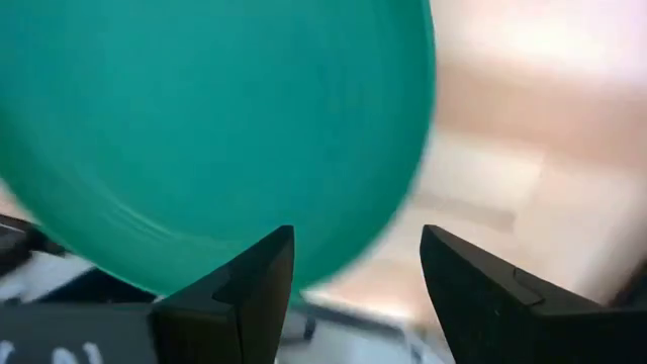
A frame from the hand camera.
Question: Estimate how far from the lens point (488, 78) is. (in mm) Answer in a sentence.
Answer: The camera sees point (488, 78) at a depth of 164 millimeters.

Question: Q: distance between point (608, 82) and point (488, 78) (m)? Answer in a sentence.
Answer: Measured in 3D, the distance from point (608, 82) to point (488, 78) is 0.055 meters.

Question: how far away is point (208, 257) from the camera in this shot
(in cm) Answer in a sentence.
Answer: Point (208, 257) is at a depth of 24.5 centimeters.

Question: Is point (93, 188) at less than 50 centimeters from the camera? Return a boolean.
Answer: True

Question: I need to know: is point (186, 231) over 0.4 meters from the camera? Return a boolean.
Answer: False

